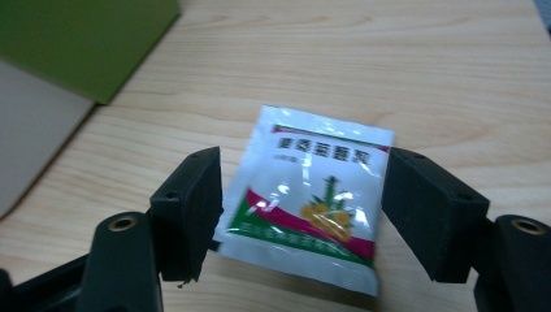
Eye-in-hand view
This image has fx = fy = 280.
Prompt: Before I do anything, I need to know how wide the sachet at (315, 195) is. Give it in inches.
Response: 2.7 inches

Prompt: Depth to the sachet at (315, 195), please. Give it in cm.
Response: 12.1 centimeters

